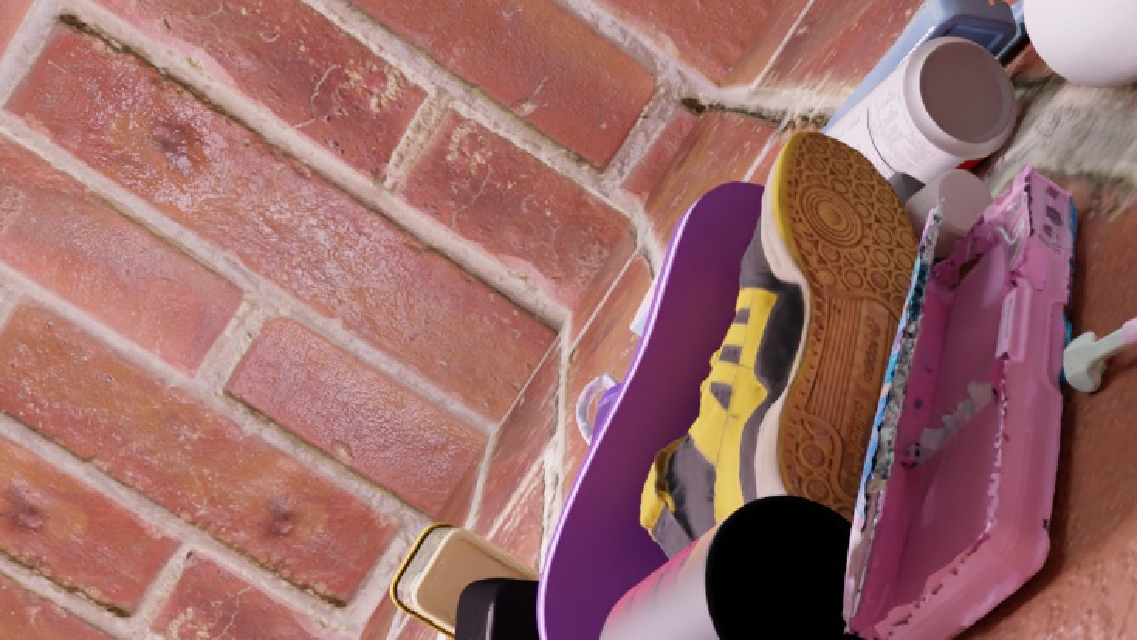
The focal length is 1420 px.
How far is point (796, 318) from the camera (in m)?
0.633
